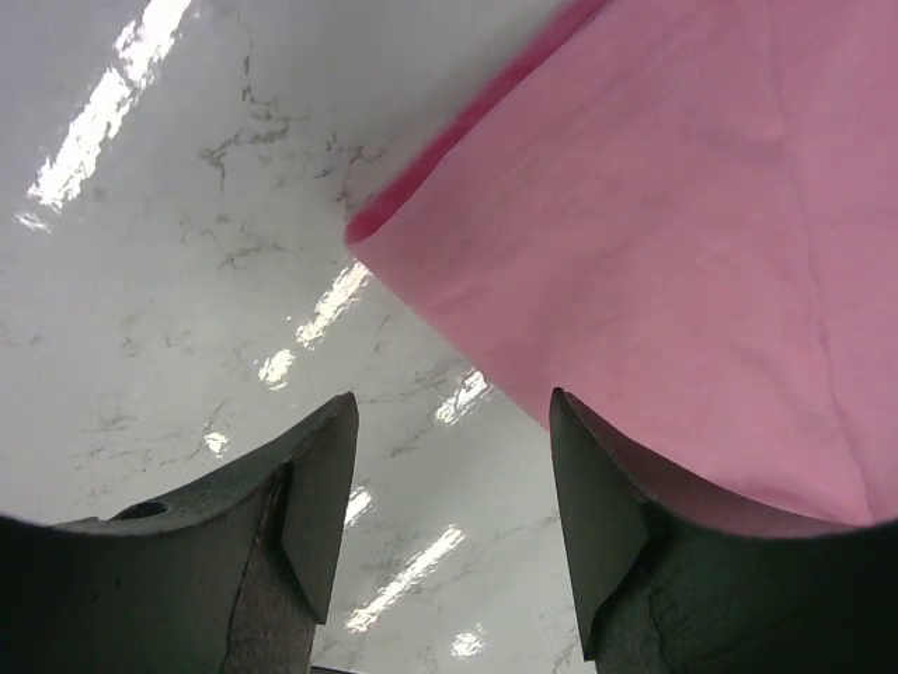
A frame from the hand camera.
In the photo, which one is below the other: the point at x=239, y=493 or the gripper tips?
the point at x=239, y=493
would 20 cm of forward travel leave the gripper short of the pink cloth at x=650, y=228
no
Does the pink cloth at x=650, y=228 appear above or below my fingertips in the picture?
above
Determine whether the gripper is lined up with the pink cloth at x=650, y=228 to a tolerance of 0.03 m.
no
